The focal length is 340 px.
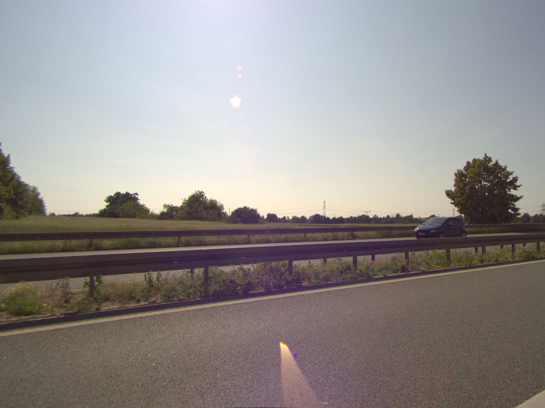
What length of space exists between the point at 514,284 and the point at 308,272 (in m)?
4.20

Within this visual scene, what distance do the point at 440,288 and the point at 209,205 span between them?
5109 cm

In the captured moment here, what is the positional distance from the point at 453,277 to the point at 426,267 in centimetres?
152

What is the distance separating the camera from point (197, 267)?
741cm

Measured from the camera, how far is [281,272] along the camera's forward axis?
737 centimetres

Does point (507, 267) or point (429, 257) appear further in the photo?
point (429, 257)

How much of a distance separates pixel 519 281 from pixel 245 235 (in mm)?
13597

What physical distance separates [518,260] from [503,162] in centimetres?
3489

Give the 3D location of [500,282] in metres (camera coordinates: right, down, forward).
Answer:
(4.79, 1.59, 7.20)

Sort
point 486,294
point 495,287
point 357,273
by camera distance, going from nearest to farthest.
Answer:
point 486,294 < point 495,287 < point 357,273

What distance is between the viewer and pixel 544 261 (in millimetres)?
10092

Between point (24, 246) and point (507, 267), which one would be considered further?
point (24, 246)

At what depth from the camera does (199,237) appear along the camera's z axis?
17.6 metres

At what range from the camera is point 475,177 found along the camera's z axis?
38.5 metres

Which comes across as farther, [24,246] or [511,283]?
[24,246]

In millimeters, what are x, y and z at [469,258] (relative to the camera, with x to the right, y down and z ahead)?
(6247, 1674, 10827)

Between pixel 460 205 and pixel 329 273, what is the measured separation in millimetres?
36951

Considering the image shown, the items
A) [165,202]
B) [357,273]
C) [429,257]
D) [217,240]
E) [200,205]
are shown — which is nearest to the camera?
[357,273]

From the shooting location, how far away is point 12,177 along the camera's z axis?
29.8 meters

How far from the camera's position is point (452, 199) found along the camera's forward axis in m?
40.5

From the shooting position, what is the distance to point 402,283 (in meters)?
6.87

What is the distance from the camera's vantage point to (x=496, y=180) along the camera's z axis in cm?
3736

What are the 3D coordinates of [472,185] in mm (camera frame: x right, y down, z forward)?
(22269, -1985, 38114)
